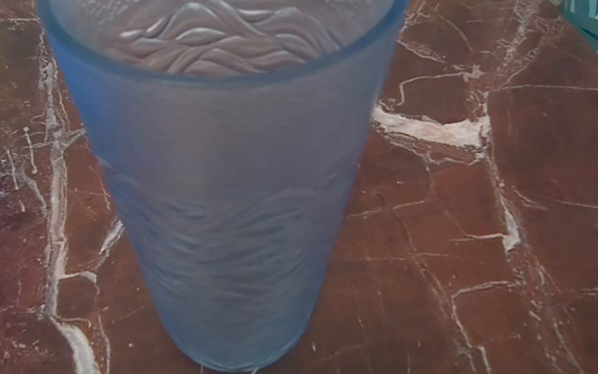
[INFO] depth at the bluish cup at column 221, row 134: 4 in
[INFO] depth at the spot at pixel column 307, row 331: 8 in
[INFO] depth at the spot at pixel column 400, row 247: 9 in
[INFO] depth at the spot at pixel column 349, row 70: 4 in
[INFO] depth at the spot at pixel column 559, row 126: 12 in
[INFO] depth at the spot at pixel column 383, row 51: 4 in
[INFO] estimated 3D distance, the spot at pixel column 443, row 4 to the bluish cup at column 221, row 134: 13 in
[INFO] distance camera to the spot at pixel column 552, row 275: 9 in
